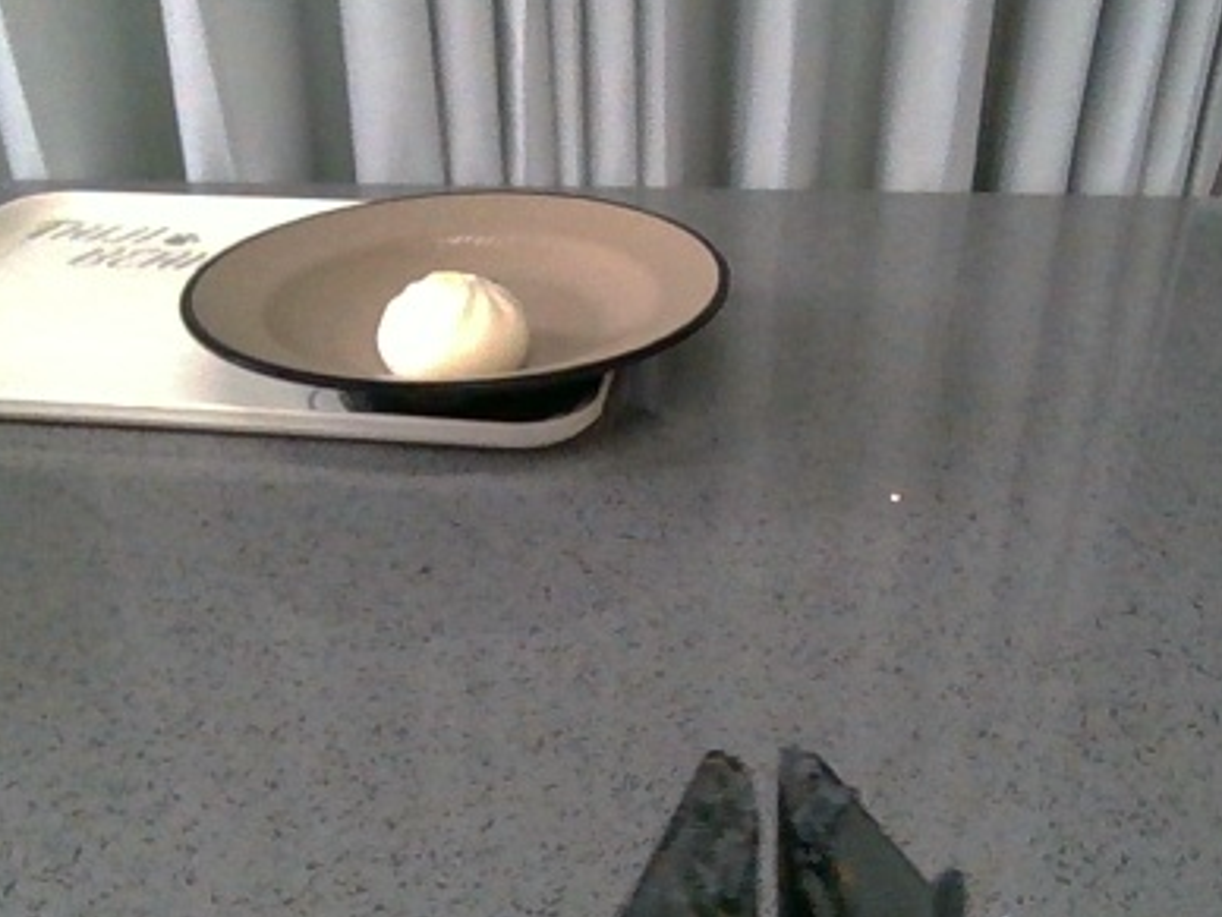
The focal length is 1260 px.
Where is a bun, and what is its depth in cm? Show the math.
Location: (455, 319)
Opposite edges: (379, 326), (527, 326)
Size in pixels = 527 − 379 = 148 px
Physical size ≈ 5.6 cm
Distance = focal length × physical size ÷ size in pixels = 1260 × 5.6 ÷ 148 = 47.7 cm
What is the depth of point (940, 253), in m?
0.697
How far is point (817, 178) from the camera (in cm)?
82.0
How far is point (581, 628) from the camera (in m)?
0.393
